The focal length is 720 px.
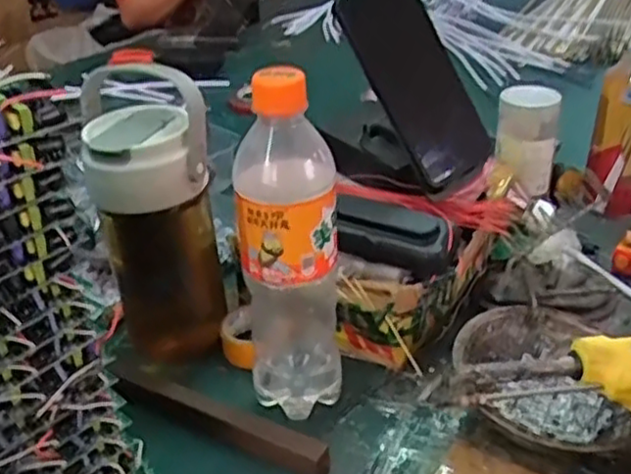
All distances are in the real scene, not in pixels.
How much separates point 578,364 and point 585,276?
18.8 cm

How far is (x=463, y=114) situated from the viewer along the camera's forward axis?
587 millimetres

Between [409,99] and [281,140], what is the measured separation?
0.191 m

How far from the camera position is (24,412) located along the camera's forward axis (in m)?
0.362

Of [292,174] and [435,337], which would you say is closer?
[292,174]

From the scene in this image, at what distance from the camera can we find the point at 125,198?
1.609 feet

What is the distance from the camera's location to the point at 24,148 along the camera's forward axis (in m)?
0.310

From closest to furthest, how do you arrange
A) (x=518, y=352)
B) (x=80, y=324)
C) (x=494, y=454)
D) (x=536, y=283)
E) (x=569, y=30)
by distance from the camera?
1. (x=80, y=324)
2. (x=494, y=454)
3. (x=518, y=352)
4. (x=536, y=283)
5. (x=569, y=30)

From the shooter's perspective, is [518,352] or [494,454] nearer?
[494,454]

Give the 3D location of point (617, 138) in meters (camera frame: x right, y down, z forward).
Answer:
(0.306, -0.100, 0.723)

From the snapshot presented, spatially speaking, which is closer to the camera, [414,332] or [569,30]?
[414,332]

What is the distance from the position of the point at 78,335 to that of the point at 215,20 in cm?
128.3

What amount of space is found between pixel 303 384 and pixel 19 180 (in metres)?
0.277

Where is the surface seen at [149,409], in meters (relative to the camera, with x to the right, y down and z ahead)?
(-0.117, 0.122, 0.508)

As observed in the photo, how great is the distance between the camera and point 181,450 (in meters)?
0.482

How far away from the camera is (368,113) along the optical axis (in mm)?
633

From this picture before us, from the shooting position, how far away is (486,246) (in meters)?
0.600

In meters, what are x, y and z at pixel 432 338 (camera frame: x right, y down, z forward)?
(0.093, 0.080, 0.569)

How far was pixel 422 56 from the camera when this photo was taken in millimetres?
581

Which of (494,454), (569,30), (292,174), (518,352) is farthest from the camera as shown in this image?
(569,30)

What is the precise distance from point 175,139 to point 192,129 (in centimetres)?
1.3

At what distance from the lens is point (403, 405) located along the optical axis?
0.516 m

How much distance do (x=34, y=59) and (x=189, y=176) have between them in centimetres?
204.7
